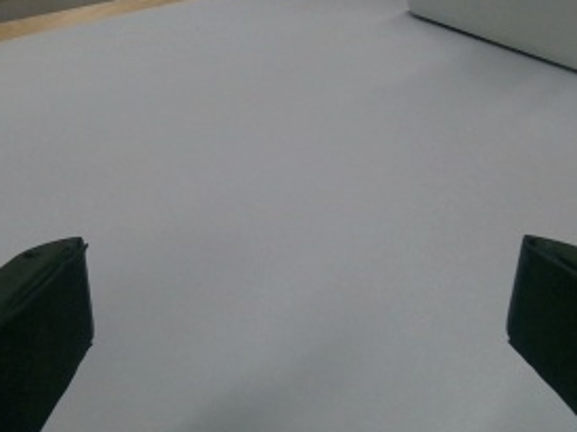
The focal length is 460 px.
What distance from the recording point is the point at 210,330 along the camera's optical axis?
6.35 inches

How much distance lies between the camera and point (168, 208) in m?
0.207

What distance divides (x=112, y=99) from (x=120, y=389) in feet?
0.637

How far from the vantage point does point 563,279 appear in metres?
0.084

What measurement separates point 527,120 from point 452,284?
0.168 m

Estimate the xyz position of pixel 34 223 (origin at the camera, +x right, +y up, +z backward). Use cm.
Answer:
(-11.1, -0.3, -19.1)

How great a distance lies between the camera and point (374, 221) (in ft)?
0.708

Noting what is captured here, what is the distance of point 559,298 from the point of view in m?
0.085

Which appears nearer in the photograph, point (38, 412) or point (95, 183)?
point (38, 412)

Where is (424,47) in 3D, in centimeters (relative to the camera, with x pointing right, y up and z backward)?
(11.0, 13.7, -38.3)

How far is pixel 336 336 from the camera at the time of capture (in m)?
0.166

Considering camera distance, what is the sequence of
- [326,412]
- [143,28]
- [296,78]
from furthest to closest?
[143,28] > [296,78] > [326,412]

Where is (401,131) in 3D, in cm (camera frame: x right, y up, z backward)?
(6.7, 5.1, -28.0)

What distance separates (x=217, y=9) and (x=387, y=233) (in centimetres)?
29.7

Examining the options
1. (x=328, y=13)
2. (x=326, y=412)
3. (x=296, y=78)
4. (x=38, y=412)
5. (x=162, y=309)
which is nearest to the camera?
(x=38, y=412)

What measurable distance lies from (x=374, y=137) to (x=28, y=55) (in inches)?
9.71

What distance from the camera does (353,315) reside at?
174 mm

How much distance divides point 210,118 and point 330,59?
12.5cm

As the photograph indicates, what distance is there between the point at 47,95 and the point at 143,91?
59mm

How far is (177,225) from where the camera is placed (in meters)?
0.200

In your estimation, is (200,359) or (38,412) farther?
(200,359)

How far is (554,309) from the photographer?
0.087m

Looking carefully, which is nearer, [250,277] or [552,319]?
[552,319]
